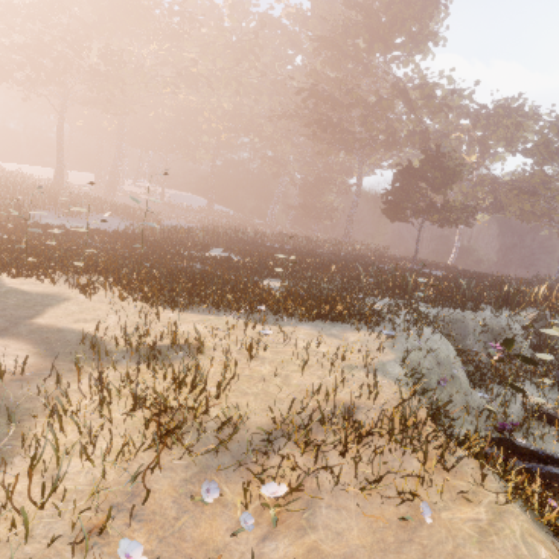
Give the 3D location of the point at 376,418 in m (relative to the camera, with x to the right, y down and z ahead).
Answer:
(1.32, 1.84, 6.45)

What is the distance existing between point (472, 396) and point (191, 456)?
22.6 feet

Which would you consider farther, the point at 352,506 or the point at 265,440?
the point at 265,440

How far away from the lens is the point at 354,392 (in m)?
6.95

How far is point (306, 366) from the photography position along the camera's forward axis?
25.7 ft

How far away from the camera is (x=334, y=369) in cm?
782

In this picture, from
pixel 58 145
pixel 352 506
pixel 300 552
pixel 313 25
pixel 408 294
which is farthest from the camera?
pixel 313 25

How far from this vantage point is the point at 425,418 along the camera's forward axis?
6.54 metres

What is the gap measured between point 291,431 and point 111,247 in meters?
15.0

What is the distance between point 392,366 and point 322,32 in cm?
6388

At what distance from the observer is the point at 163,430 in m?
5.19

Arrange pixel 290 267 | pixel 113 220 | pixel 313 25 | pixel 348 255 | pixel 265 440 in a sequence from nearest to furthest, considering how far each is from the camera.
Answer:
1. pixel 265 440
2. pixel 290 267
3. pixel 348 255
4. pixel 113 220
5. pixel 313 25

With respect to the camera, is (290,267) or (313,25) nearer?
(290,267)

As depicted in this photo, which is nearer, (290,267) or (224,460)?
(224,460)

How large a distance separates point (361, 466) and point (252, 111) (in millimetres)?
69728

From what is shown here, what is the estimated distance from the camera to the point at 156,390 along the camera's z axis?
20.3 feet

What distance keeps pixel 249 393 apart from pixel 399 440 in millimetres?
2094

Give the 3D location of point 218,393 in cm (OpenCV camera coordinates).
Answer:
(-77, 148, 641)

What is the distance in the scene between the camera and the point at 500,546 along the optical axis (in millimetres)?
4728

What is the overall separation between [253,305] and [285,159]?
200 feet

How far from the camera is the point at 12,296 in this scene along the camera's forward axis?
9893 millimetres

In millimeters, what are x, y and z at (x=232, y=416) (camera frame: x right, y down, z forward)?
(-524, 1575, 5695)

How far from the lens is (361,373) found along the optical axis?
7746mm
